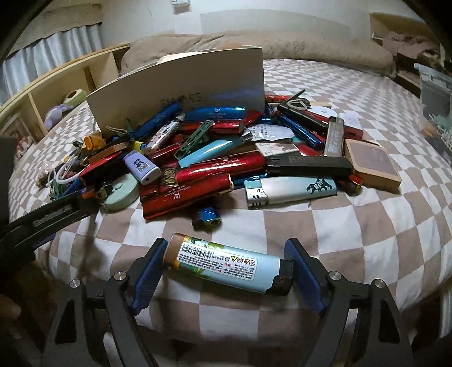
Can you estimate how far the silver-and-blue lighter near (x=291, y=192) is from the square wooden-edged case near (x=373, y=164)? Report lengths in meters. About 0.108 meters
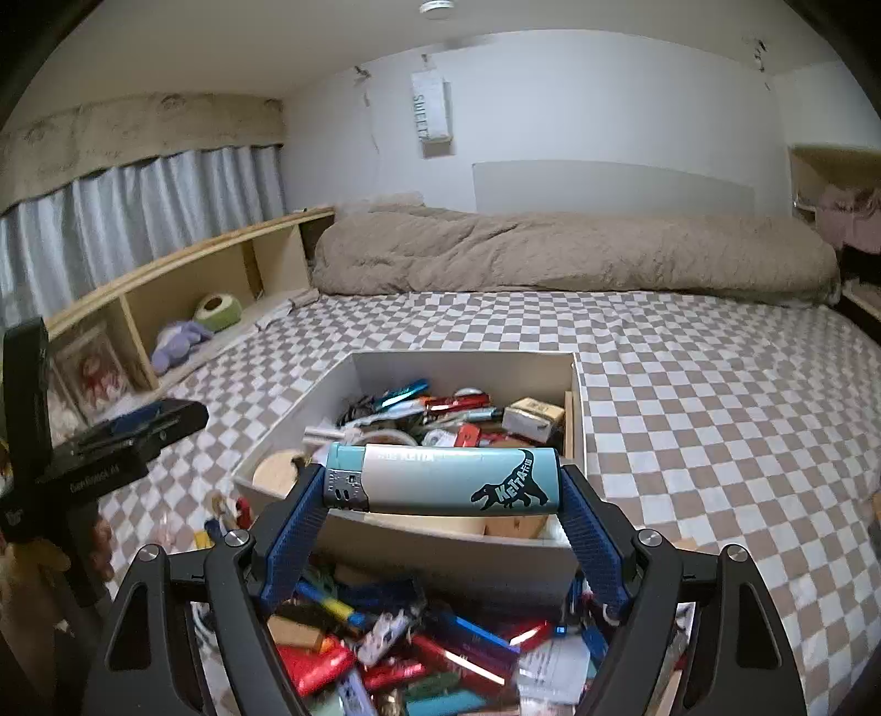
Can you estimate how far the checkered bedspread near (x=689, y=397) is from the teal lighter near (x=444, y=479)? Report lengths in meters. About 0.524 meters
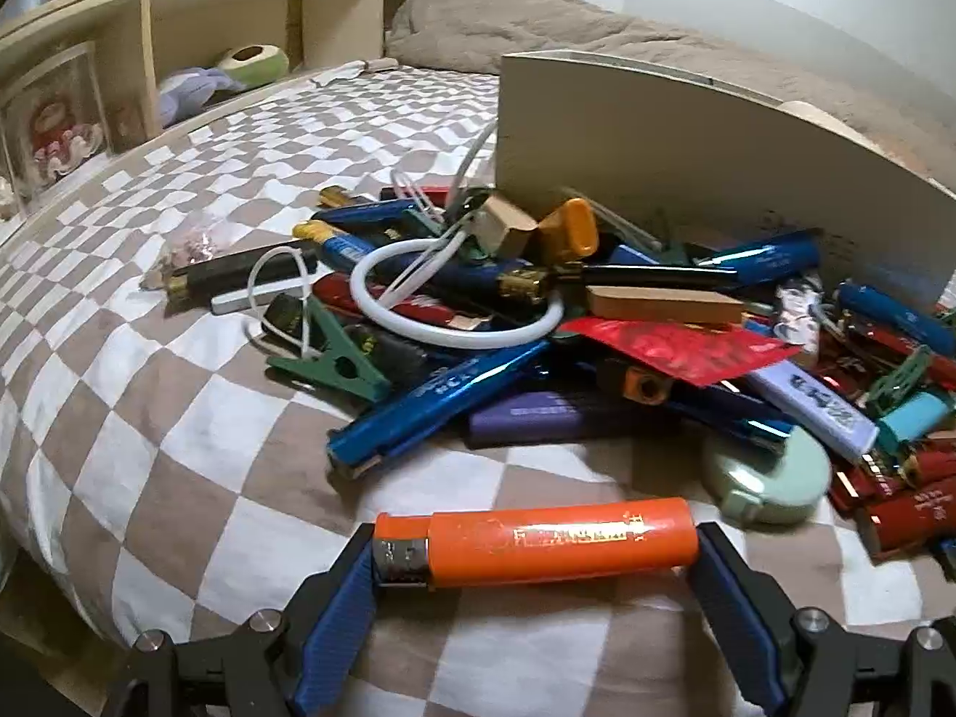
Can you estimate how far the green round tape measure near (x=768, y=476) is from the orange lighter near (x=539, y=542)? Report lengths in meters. About 0.080 meters
